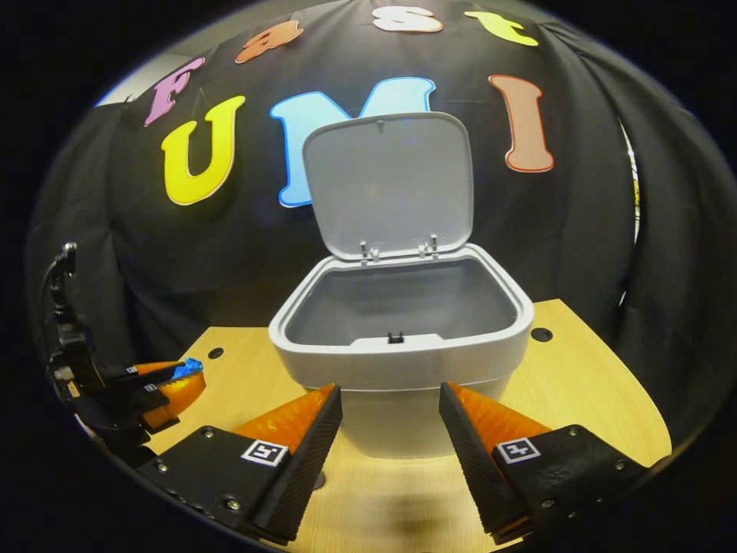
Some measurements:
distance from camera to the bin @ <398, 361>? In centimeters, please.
About 13.6 cm.

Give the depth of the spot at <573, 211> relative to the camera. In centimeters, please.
About 43.4 cm.

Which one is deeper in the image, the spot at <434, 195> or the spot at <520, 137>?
The spot at <520, 137>.

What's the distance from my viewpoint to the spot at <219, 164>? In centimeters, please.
About 43.3 cm.

